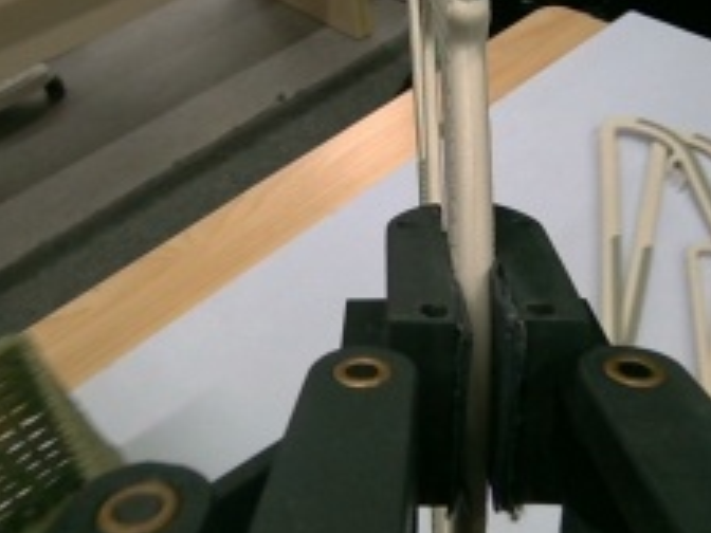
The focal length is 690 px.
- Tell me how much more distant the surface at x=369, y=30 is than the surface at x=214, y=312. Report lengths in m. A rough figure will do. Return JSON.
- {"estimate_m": 1.4}
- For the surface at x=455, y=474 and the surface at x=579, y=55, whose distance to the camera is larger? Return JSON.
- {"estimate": "surface at x=579, y=55"}
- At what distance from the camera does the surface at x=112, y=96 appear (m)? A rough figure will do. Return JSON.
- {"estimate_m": 1.8}
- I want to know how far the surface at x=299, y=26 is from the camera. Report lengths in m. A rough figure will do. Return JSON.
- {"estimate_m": 1.9}
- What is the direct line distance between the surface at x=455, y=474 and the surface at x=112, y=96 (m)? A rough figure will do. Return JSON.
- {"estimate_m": 1.9}
